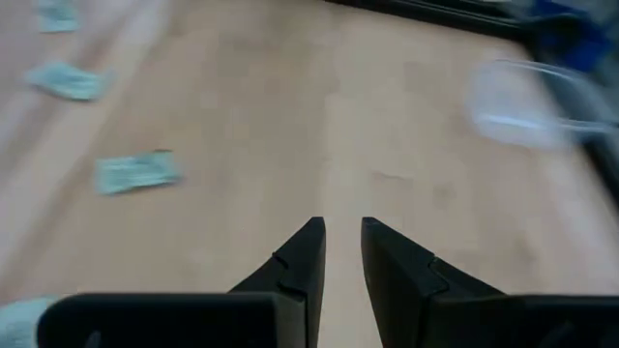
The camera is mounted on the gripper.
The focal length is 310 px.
Query: I want to know how far the pale mint-green packet at (x=70, y=82) is from the camera. Answer in mm. Roughly is fine. Say it as you would aloud.
Result: two hundred eighty-seven millimetres
Query: I want to know how far the pale green packet at (x=126, y=173) is from the camera. Answer in mm. Roughly is fine. Say it as you would aloud.
Result: two hundred forty-two millimetres
Query: Say the move that gets the fingers lined up with the pale mint-green packet at (x=70, y=82). Answer in mm. Roughly is fine. Say it as you would aloud.
Result: two hundred thirty-four millimetres to the left, thirty-six millimetres up
Query: lateral offset of the pale green packet at (x=126, y=173) from the gripper fingers in mm? Roughly is fine. Say it as you would aloud.
Result: one hundred fifty-five millimetres to the left
